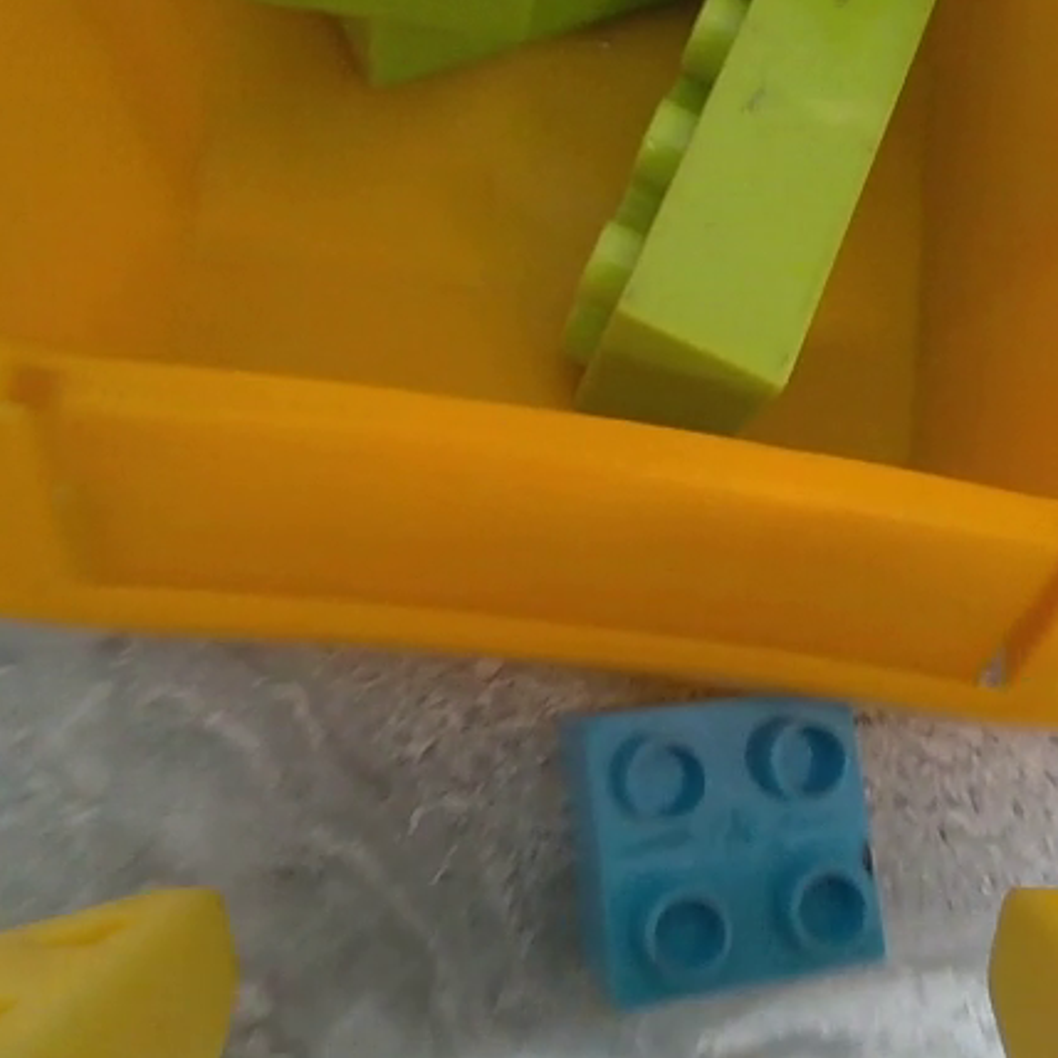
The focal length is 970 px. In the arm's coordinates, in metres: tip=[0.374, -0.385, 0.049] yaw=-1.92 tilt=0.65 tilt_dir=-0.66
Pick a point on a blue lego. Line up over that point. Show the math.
Blue lego: at (720, 812)
Spot straight below the gripper: (587, 924)
Offset right in the picture ~ 0.014 m
Offset up in the picture ~ 0.012 m
Picture right, in the arm's axes = (cos(yaw), sin(yaw)) = (cos(-1.92), sin(-1.92)) = (-0.342, -0.940)
Picture up, in the arm's axes = (-sin(yaw), cos(yaw)) = (0.940, -0.342)
Move = offset right * picture right + offset up * picture up = 0.014 * (-0.342, -0.940) + 0.012 * (0.940, -0.342) = (0.006, -0.017) m
Target = tip + move = (0.374, -0.385) + (0.006, -0.017) = (0.380, -0.402) m
Distance to move = sqrt(0.006**2 + (-0.017)**2) = 0.018 m
Lined up before moving (within 0.02 m)? 0.018 < 0.02, so yes
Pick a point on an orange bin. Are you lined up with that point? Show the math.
Orange bin: at (181, 317)
Spot straight below the gripper: (587, 924)
Offset right in the picture ~ -0.048 m
Offset up in the picture ~ 0.070 m
Picture right, in the arm's axes = (cos(yaw), sin(yaw)) = (cos(-1.92), sin(-1.92)) = (-0.342, -0.940)
Picture up, in the arm's axes = (-sin(yaw), cos(yaw)) = (0.940, -0.342)
Move = offset right * picture right + offset up * picture up = -0.048 * (-0.342, -0.940) + 0.070 * (0.940, -0.342) = (0.082, 0.021) m
Target = tip + move = (0.374, -0.385) + (0.082, 0.021) = (0.456, -0.364) m
Distance to move = sqrt(0.082**2 + 0.021**2) = 0.085 m
Lined up (within 0.02 m)? 0.085 >= 0.02, so no
